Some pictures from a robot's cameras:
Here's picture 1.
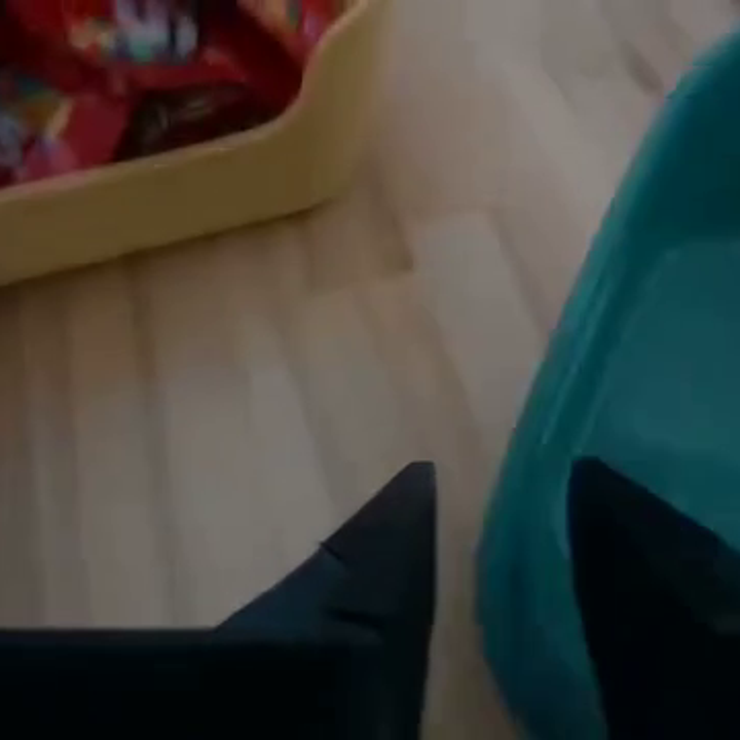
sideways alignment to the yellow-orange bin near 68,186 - left by 7.7 cm
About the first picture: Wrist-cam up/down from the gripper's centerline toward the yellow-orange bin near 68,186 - up
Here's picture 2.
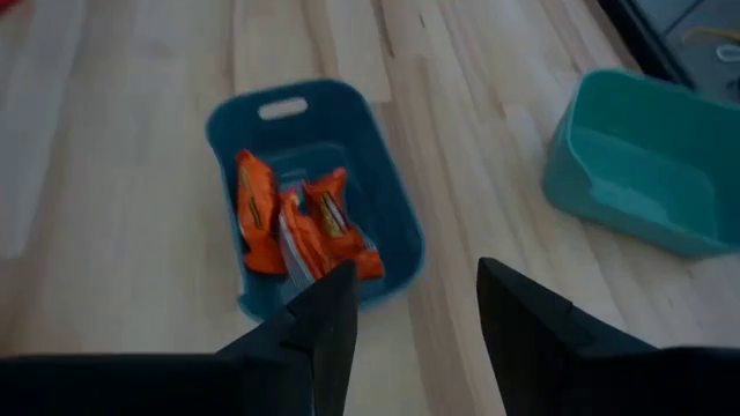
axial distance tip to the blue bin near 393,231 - 12.6 cm
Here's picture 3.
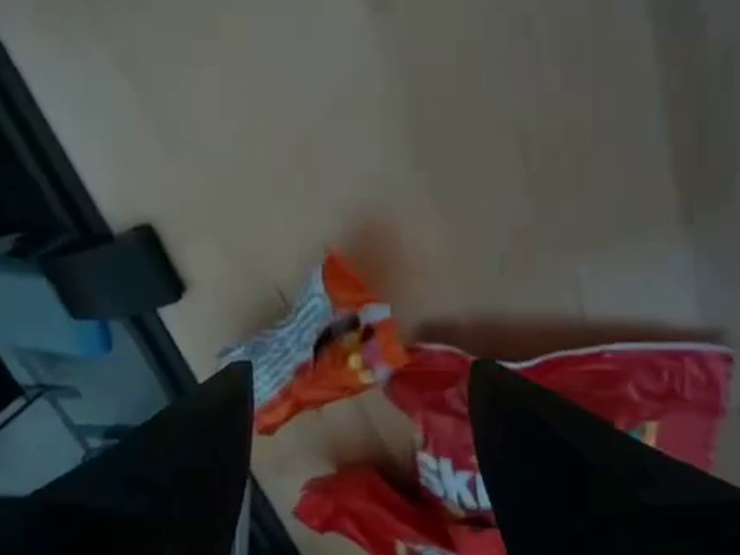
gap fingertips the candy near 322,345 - 2.5 cm
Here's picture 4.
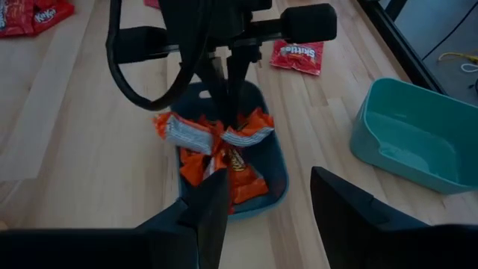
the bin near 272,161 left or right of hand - right
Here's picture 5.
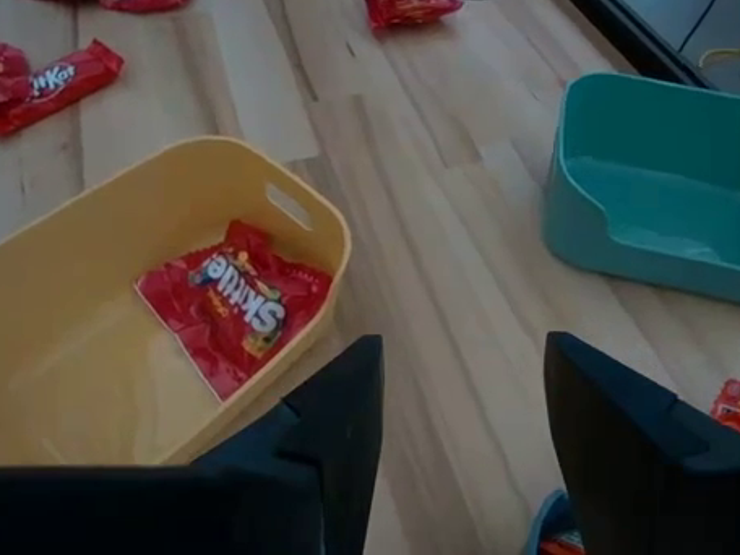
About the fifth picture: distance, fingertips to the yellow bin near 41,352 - 21.5 cm
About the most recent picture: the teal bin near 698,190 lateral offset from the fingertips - right by 17.0 cm
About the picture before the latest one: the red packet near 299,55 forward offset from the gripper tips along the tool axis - 31.0 cm
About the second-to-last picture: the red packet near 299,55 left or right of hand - right
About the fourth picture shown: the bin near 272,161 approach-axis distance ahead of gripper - 13.0 cm
